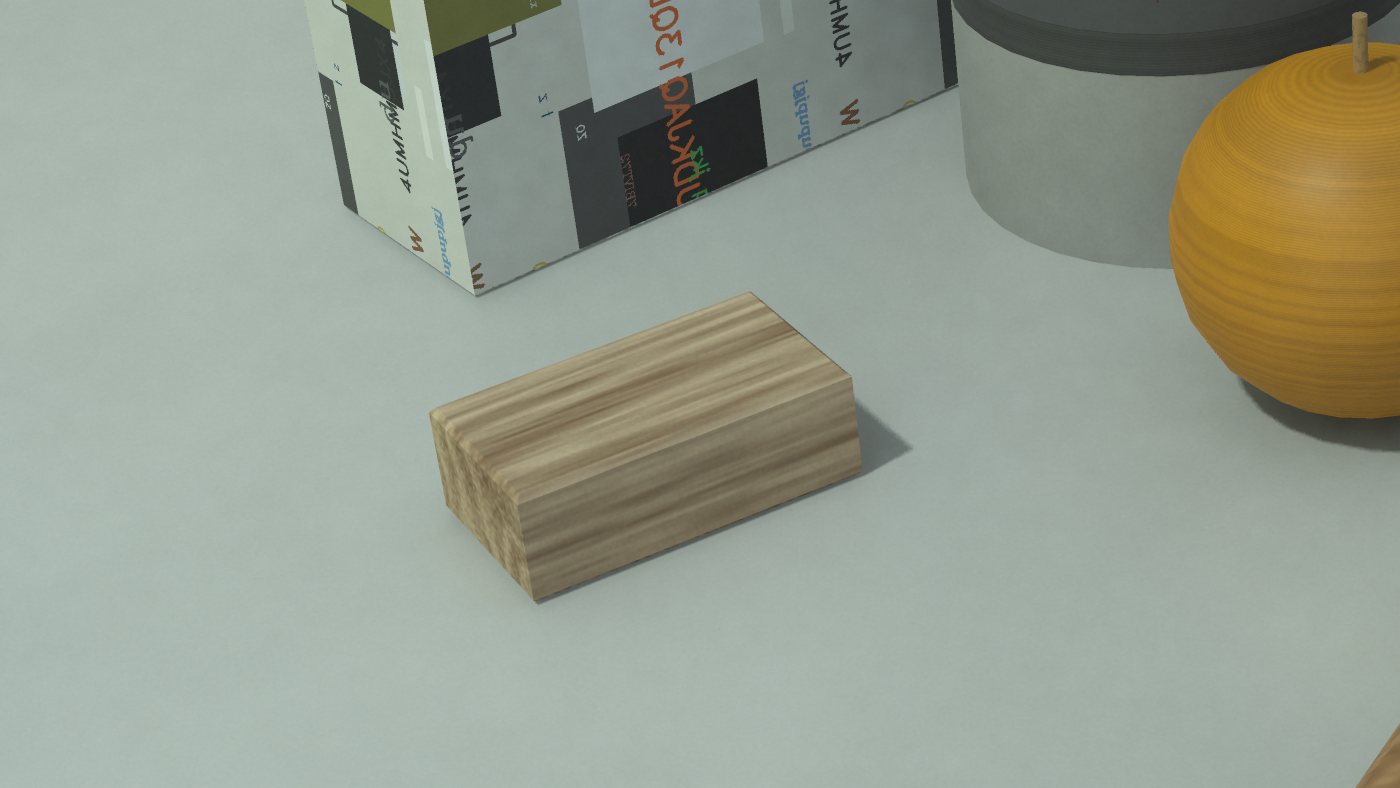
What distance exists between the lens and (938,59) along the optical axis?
0.73 m

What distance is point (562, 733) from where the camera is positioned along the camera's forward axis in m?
0.56

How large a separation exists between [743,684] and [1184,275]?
0.10 m

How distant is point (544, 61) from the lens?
2.203ft

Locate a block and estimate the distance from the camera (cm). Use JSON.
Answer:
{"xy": [645, 443], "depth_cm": 59.4}

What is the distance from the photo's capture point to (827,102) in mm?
716

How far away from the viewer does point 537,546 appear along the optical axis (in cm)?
59.0

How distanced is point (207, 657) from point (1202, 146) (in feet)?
0.61

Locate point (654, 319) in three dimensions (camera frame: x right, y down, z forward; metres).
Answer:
(-0.008, -0.014, 0.670)

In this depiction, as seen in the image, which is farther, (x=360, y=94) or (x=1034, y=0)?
(x=360, y=94)

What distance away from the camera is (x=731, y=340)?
0.62m

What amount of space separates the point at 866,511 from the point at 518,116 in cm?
11.5

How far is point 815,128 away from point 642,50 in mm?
49

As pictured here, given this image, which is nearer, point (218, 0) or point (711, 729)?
point (711, 729)

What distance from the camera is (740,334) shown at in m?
0.62

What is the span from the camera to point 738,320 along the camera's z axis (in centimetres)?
62.4

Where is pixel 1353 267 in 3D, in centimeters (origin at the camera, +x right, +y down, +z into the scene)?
(10.5, -2.0, 57.7)

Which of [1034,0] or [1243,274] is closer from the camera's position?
[1243,274]
